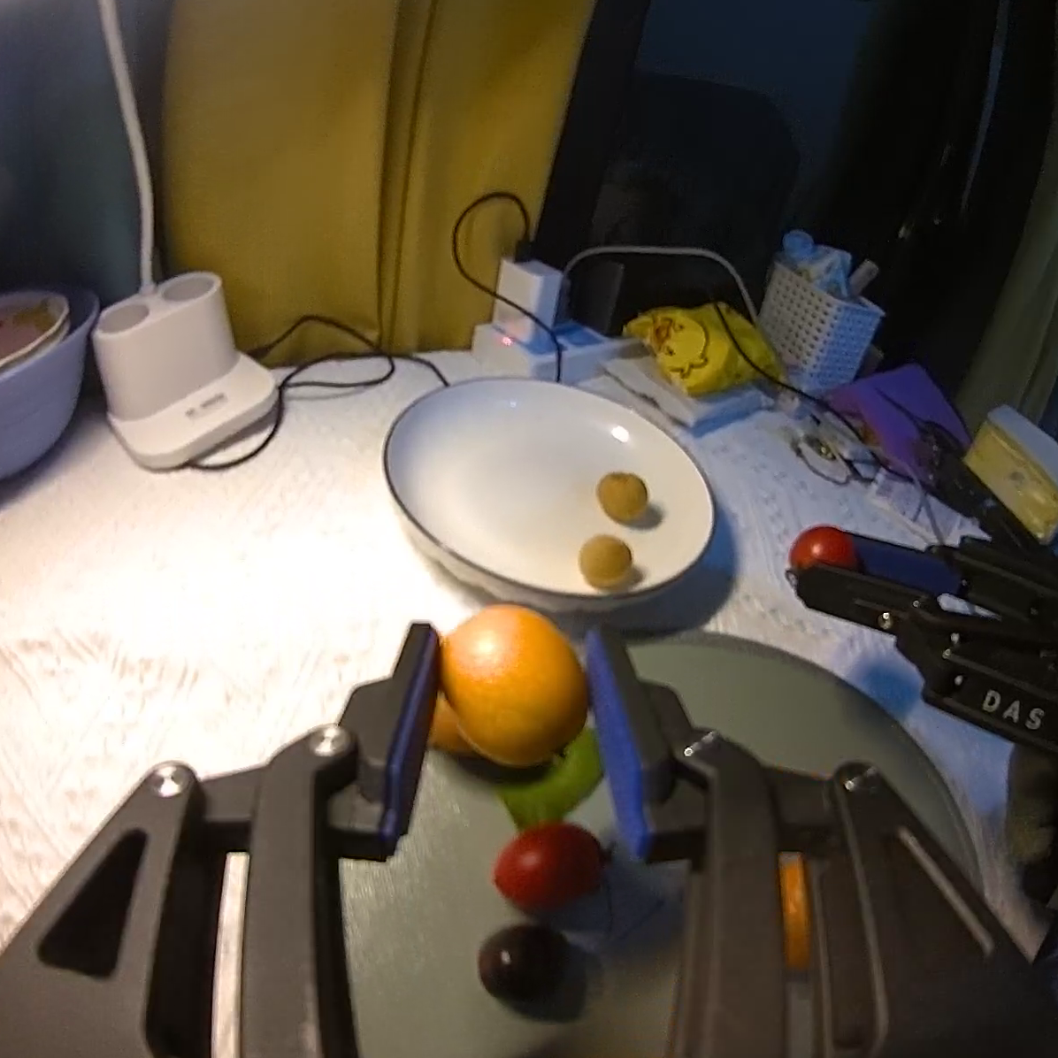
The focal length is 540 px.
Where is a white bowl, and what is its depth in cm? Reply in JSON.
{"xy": [496, 468], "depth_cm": 31.2}
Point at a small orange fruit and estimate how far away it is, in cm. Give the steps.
Pixel: (511, 676)
Endpoints: (464, 622), (560, 748)
Apparent size = √((560 − 464)² + (748 − 622)²) = 158 px
True size ≈ 3.4 cm
Distance = focal length × true size ÷ apparent size = 540 × 3.4 ÷ 158 = 11.6 cm
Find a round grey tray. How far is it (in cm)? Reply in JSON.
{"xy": [423, 911], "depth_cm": 13.8}
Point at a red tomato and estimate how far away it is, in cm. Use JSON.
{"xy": [550, 867], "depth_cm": 13.5}
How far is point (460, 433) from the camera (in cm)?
31.8
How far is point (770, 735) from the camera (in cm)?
20.9
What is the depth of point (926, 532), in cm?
34.1
